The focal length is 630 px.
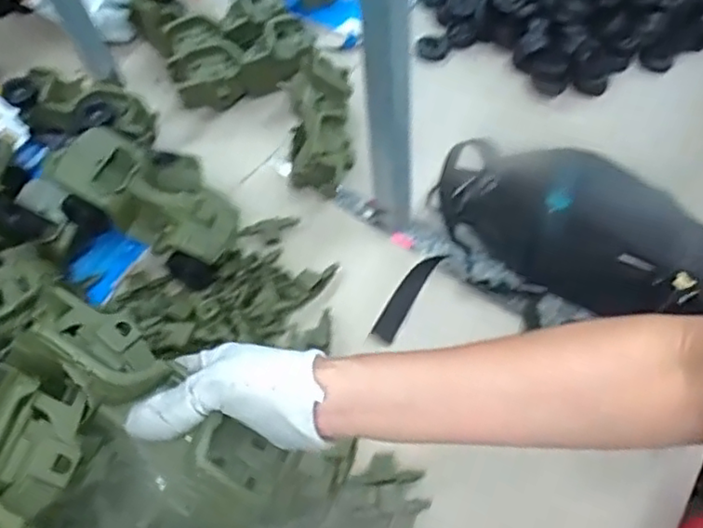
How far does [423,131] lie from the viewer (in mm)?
814

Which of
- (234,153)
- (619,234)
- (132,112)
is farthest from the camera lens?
(234,153)

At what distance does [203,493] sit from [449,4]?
747mm

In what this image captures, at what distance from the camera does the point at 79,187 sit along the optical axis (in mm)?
585

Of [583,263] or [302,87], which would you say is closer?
[583,263]

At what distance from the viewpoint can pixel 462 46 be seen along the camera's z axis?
33.31 inches

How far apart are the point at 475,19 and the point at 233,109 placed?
345 millimetres

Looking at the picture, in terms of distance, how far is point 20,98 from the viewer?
0.748 meters

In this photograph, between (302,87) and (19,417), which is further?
(302,87)

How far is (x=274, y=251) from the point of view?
0.693 m

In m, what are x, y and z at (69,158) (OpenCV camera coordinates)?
(-0.264, -0.099, 0.592)

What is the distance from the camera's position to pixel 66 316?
38.8cm

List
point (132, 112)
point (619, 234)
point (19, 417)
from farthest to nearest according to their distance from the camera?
1. point (132, 112)
2. point (619, 234)
3. point (19, 417)

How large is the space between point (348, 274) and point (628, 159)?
0.363m

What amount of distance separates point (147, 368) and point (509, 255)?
40.2 cm

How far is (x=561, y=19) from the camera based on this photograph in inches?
31.13

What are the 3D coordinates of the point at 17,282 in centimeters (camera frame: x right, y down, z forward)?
(-29.0, 1.6, 55.1)

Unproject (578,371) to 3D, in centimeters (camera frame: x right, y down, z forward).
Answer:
(12.9, 6.1, 35.8)

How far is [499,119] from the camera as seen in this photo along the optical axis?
79.1 cm

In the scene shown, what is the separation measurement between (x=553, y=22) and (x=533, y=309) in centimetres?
38.3

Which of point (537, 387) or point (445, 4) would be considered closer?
point (537, 387)

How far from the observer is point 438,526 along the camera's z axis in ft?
1.756

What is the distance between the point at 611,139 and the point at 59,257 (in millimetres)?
624
